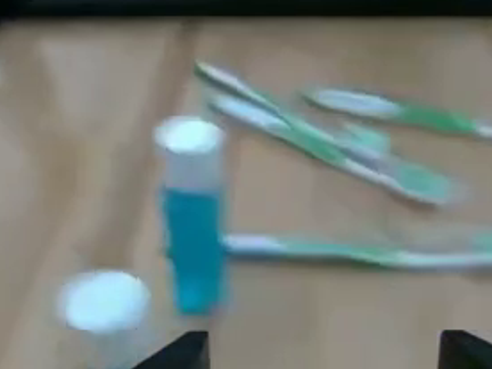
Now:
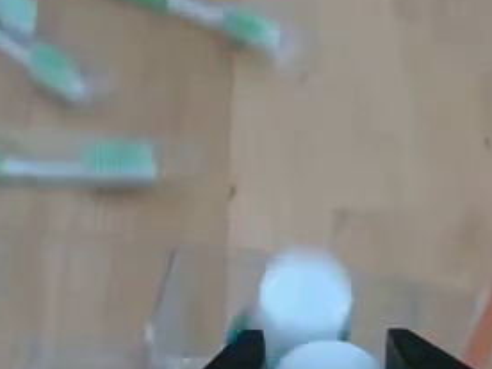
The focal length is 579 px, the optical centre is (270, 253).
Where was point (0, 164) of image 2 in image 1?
[397, 257]
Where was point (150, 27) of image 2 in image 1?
[470, 149]
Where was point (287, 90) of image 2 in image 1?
out of view
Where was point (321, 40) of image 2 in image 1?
out of view
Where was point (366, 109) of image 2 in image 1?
out of view
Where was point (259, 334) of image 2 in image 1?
on the gripper
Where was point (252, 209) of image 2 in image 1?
out of view
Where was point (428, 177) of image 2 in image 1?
out of view
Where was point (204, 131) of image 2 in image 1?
out of view
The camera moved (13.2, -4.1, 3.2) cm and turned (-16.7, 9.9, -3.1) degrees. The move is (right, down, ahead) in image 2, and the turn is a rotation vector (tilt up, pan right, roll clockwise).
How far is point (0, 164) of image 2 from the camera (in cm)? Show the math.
Same point in image 1: (397, 257)
Lens distortion: small
Corrected for the turn = (397, 257) rotated by (16.7, -9.9, 3.1) degrees = (302, 90)
Disparity in x = 302 - 0 = 302 px
Pixels from centre = 302 - 270 = 32 px
Depth = (focal length × move right - pixels from centre × move ahead) / disparity = (579 × 13.2 - 32 × 3.2) / 302 = (7642.8 - 102.4) / 302 = 7540.4 / 302 = 25.0 cm
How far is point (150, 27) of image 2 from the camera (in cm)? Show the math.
Same point in image 1: (470, 149)
Lens distortion: small
Corrected for the turn = (470, 149) rotated by (16.7, -9.9, 3.1) degrees = (387, -22)
Disparity in x = 387 - 150 = 237 px
Pixels from centre = 387 - 270 = 117 px
Depth = (focal length × move right - pixels from centre × move ahead) / disparity = (579 × 13.2 - 117 × 3.2) / 237 = (7642.8 - 374.4) / 237 = 7268.4 / 237 = 30.7 cm
